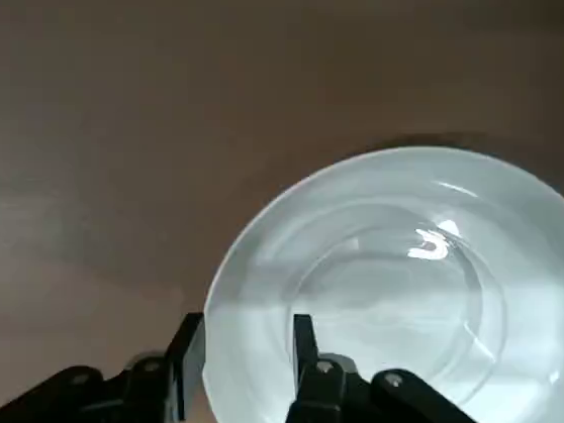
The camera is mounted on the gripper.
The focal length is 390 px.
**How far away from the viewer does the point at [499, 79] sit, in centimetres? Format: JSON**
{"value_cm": 17.3}

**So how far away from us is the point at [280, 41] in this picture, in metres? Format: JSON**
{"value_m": 0.168}

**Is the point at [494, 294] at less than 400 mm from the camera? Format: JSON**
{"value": true}

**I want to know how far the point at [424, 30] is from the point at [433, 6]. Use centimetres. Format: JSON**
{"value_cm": 1.0}

